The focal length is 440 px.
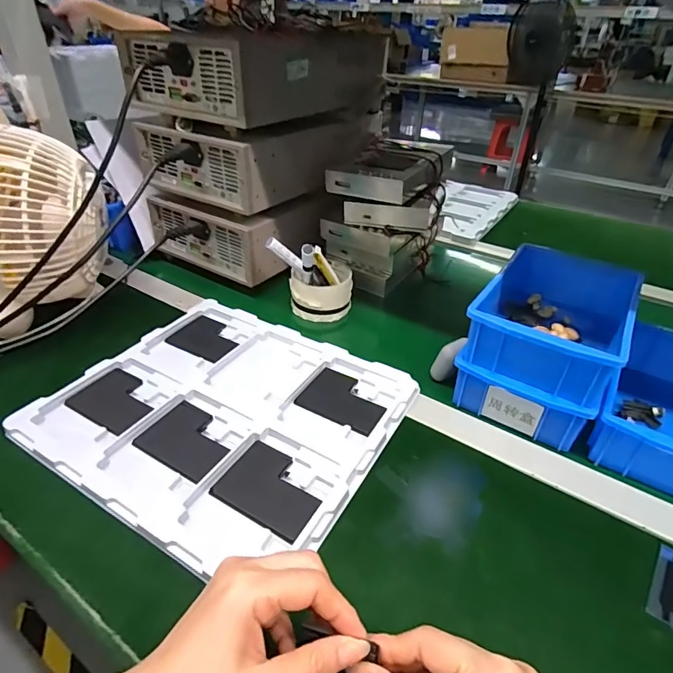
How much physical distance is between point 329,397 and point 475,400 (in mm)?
153

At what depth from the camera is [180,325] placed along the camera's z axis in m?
0.57

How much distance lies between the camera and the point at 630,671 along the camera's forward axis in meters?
0.29

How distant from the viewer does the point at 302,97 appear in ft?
1.95

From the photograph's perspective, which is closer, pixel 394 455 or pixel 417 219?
pixel 394 455

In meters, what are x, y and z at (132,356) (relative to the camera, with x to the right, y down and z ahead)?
(-0.236, 0.023, 0.513)

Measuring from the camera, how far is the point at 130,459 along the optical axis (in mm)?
408

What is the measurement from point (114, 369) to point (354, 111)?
504 mm

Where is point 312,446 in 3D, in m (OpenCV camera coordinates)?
(-0.022, 0.104, 0.418)

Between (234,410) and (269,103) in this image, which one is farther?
(269,103)

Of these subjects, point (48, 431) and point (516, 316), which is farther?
point (516, 316)

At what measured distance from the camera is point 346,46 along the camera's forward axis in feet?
2.01

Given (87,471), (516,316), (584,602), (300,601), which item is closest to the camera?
(300,601)

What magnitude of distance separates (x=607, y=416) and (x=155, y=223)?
0.65 meters

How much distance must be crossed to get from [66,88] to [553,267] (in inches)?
54.00

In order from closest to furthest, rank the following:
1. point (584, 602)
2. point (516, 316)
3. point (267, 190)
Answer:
1. point (584, 602)
2. point (516, 316)
3. point (267, 190)

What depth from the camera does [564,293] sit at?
52.4 centimetres

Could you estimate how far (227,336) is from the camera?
1.835 feet

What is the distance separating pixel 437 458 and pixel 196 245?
0.48 meters

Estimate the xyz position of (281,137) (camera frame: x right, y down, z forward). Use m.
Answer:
(-0.074, -0.266, 0.589)

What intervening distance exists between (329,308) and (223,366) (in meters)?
0.16

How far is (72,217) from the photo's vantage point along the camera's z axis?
1.666 ft

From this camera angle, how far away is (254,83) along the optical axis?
1.647ft
